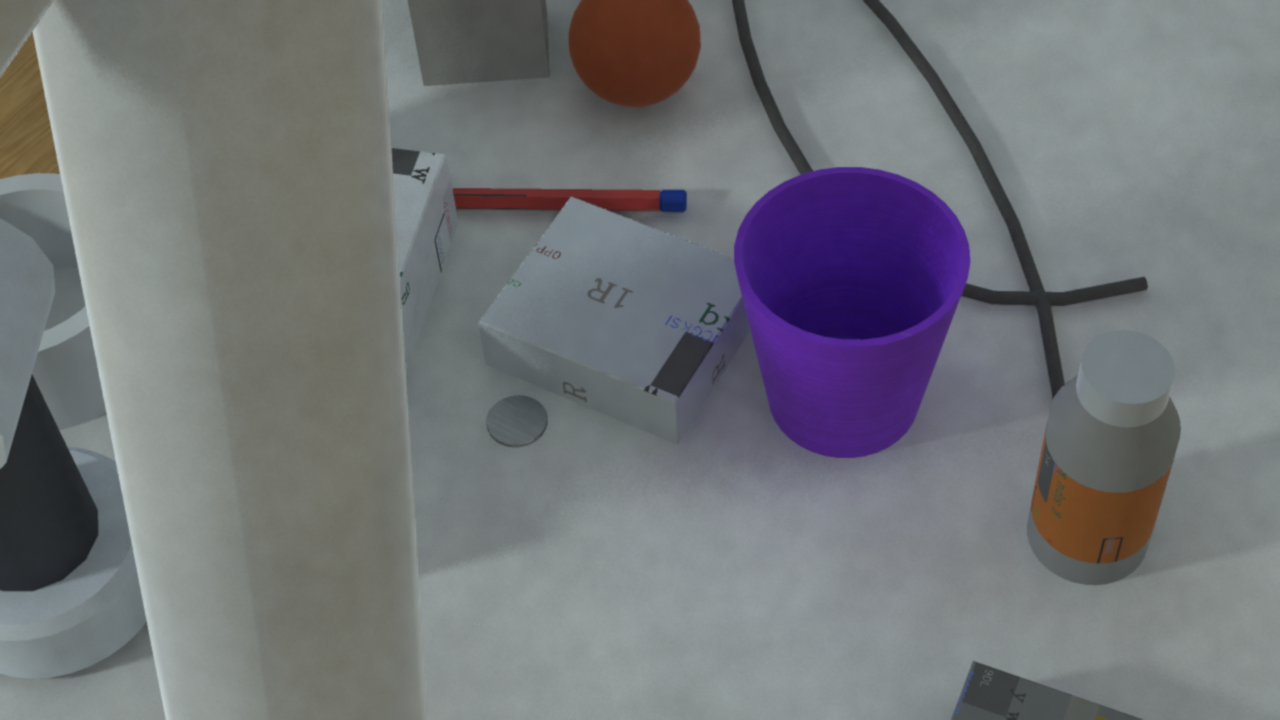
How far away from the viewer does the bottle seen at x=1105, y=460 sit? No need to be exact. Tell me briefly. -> Around 657mm.
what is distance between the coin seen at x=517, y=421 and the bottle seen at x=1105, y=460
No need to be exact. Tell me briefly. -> About 229mm.
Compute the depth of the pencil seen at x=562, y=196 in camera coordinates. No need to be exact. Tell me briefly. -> Maybe 828mm.
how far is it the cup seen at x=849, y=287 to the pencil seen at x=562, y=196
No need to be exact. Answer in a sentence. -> It's about 135mm.
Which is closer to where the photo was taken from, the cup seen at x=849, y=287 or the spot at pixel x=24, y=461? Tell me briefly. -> The spot at pixel x=24, y=461, by the look of it.
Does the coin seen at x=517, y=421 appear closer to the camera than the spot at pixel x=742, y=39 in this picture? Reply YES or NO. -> YES
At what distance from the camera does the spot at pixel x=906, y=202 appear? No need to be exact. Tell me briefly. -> 726mm or so.
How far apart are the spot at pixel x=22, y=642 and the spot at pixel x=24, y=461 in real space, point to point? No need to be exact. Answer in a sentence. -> The distance is about 77mm.
